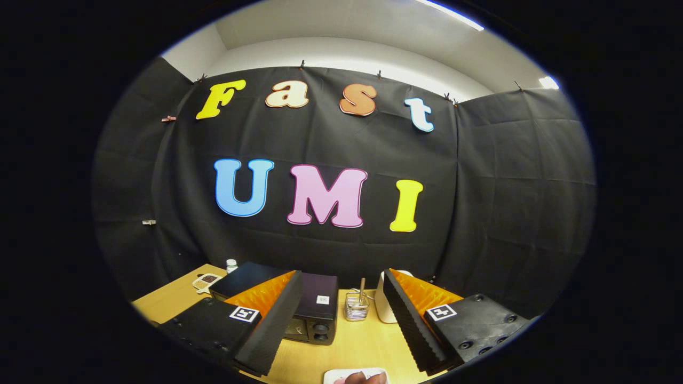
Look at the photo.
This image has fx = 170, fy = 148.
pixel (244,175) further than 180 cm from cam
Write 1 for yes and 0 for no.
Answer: 0
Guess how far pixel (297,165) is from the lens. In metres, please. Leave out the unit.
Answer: 0.776
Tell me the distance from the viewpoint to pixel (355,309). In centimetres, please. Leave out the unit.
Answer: 48.9
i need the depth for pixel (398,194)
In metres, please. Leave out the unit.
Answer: 0.851
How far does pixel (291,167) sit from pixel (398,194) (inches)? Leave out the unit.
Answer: 21.4
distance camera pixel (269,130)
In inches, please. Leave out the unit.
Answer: 29.5
